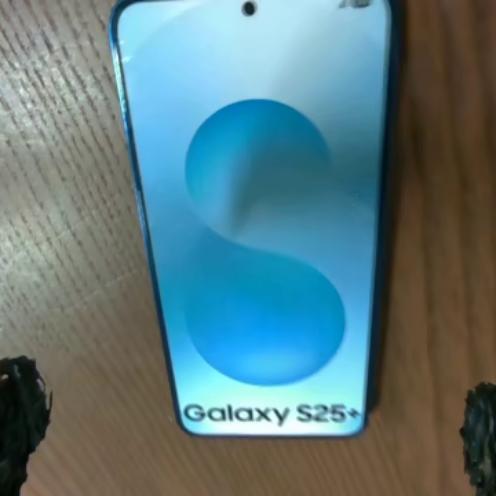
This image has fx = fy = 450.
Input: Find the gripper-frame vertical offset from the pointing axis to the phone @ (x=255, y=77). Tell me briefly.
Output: Move the gripper 0.060 meters up.
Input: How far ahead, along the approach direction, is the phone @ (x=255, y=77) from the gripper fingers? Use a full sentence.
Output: The approach depth from the fingertips to the phone @ (x=255, y=77) is about 0.060 meters.
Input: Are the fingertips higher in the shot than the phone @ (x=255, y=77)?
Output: No.
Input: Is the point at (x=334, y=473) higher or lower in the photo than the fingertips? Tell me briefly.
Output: The point at (x=334, y=473) is lower in the photo.
